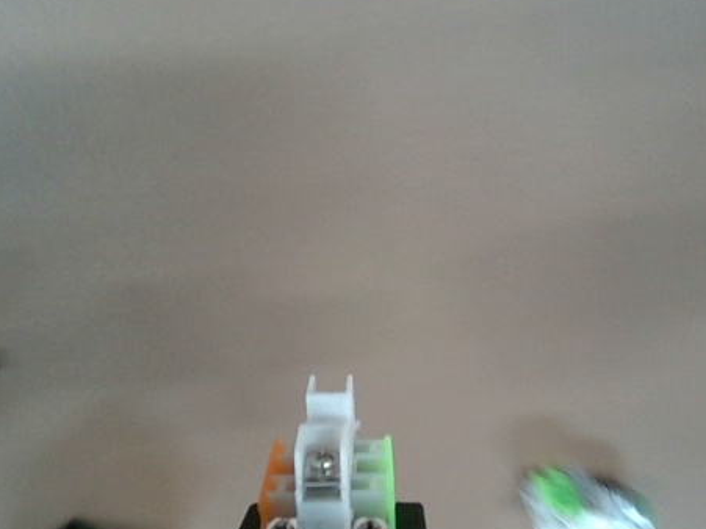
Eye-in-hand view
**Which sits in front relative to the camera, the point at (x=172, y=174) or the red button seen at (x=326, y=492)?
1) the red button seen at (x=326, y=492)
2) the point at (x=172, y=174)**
1

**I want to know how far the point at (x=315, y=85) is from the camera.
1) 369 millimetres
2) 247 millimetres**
2

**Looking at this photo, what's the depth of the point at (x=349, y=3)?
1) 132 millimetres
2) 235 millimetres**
2

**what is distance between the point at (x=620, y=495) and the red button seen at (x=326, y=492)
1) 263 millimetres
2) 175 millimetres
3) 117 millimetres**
1

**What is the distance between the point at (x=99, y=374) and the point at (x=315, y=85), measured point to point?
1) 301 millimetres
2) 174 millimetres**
2

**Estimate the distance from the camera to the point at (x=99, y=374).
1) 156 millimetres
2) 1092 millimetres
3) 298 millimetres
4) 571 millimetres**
3

